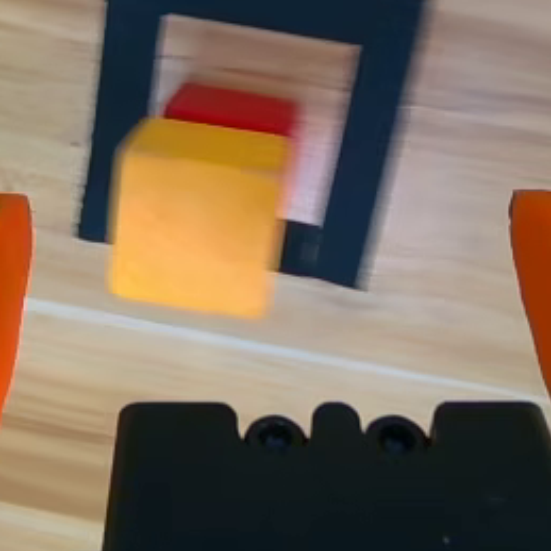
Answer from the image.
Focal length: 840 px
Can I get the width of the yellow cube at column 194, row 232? From the image, the width of the yellow cube at column 194, row 232 is estimated at 41 mm.
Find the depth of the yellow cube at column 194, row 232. Relative to the camera, the yellow cube at column 194, row 232 sits at a depth of 204 mm.
